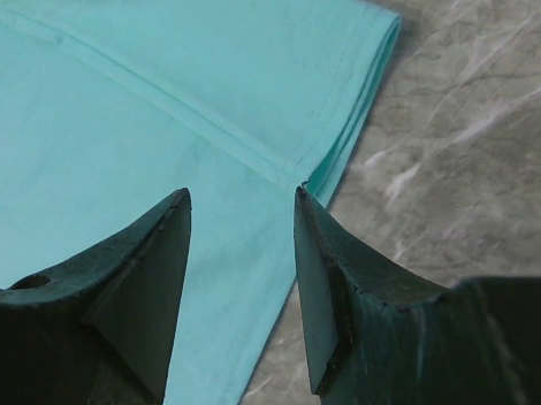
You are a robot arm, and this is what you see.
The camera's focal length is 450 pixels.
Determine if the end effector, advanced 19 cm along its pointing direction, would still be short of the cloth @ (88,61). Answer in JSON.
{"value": false}
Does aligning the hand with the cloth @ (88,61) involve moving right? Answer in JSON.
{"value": false}
